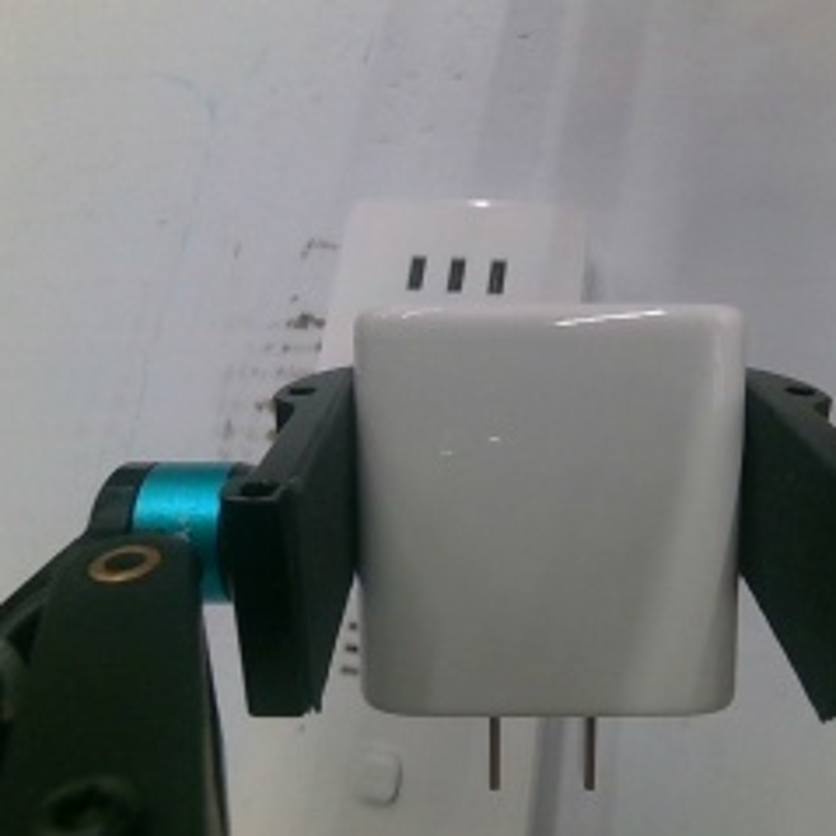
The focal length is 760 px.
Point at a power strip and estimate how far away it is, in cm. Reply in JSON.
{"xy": [376, 774], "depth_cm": 21.3}
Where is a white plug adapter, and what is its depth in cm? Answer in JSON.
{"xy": [550, 414], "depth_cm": 9.0}
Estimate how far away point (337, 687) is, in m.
0.223
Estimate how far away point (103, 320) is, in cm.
30.8
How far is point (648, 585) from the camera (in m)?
0.093
